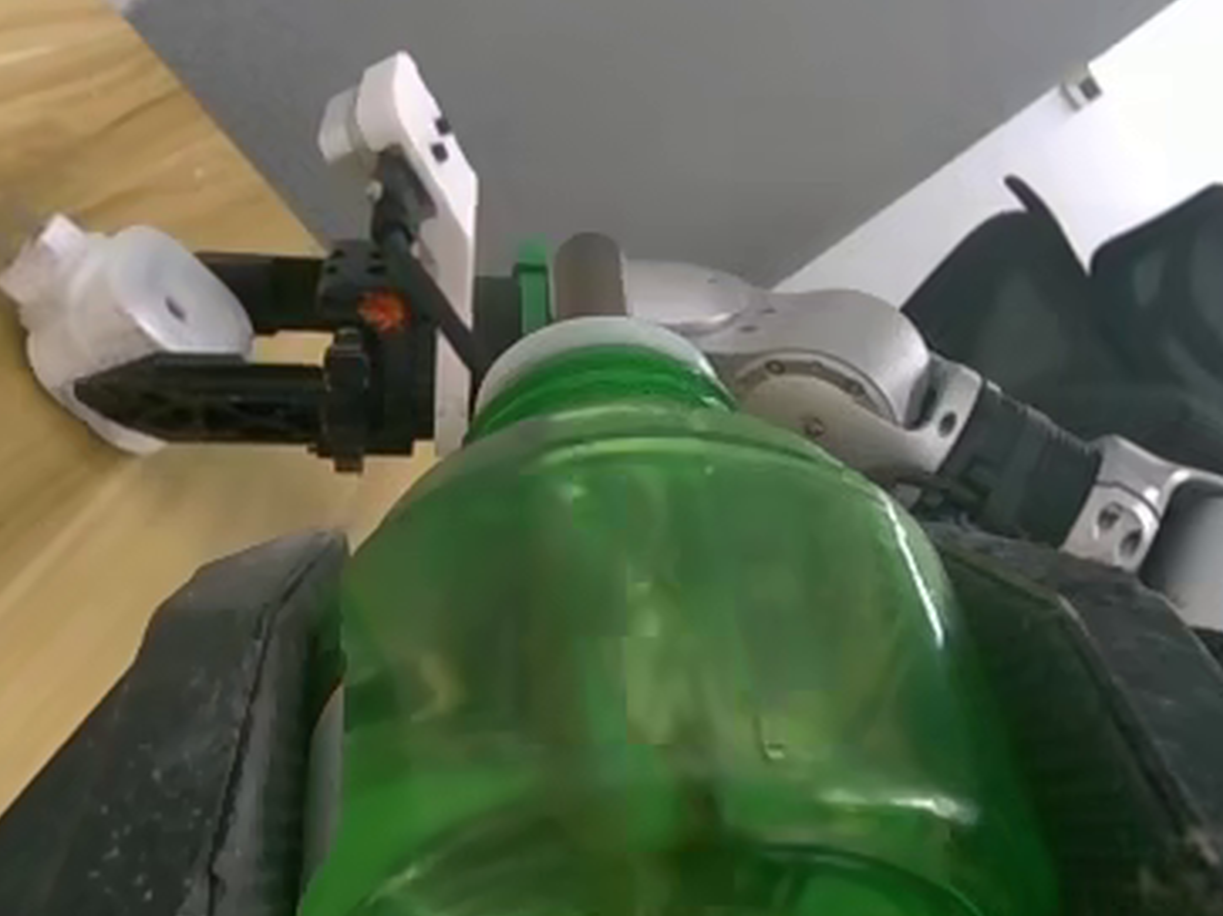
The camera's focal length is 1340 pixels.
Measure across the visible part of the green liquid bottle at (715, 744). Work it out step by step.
Physical size ≈ 3.7 cm
Edge pixels: (340, 694), (1015, 785)
Size in the image = √((1015 - 340)² + (785 - 694)²) = 681 px
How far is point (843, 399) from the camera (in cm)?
36.5
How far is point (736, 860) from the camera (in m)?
0.07
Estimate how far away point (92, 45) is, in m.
0.56
